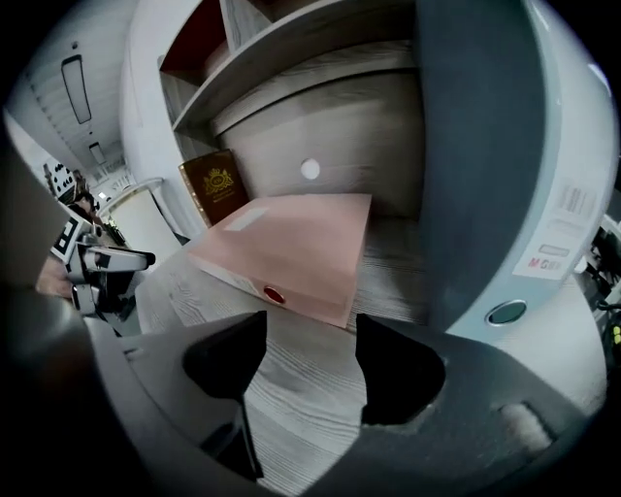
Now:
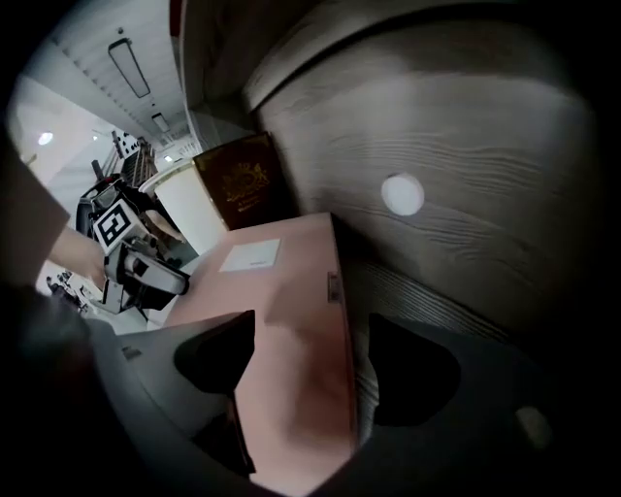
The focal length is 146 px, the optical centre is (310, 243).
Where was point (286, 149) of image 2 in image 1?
[244, 159]
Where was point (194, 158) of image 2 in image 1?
[180, 166]
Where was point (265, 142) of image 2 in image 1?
[228, 155]
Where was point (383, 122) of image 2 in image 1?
[295, 137]
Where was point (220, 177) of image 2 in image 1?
[201, 177]
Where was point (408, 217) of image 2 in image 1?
[315, 177]
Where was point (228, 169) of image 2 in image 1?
[206, 172]
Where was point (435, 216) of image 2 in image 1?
[325, 172]
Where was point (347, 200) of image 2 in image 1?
[285, 180]
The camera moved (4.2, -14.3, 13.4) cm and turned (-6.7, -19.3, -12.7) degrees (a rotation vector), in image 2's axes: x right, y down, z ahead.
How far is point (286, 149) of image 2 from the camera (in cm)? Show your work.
Match in image 1: (244, 159)
Lens distortion: too large to triangulate
Estimated depth ≈ 25.0 cm
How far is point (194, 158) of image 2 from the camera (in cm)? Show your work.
Match in image 1: (180, 166)
Lens distortion: too large to triangulate
Estimated depth ≈ 20.0 cm
